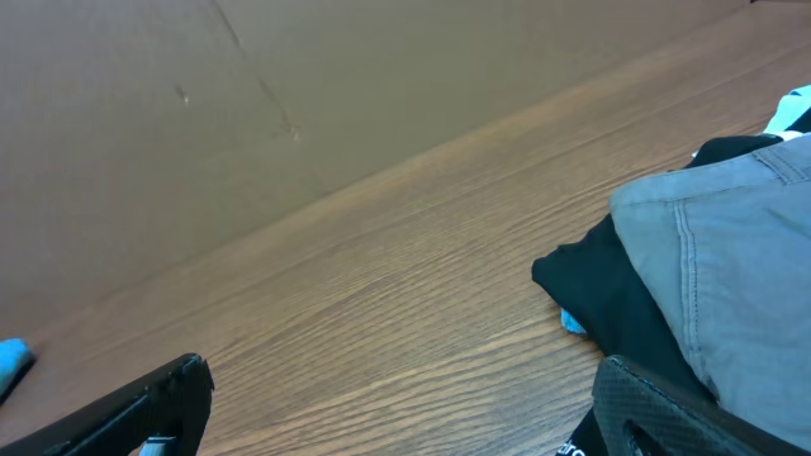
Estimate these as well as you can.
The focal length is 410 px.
### How far off are the gripper fingertips from the grey garment at (714,219) (cm)?
26.2cm.

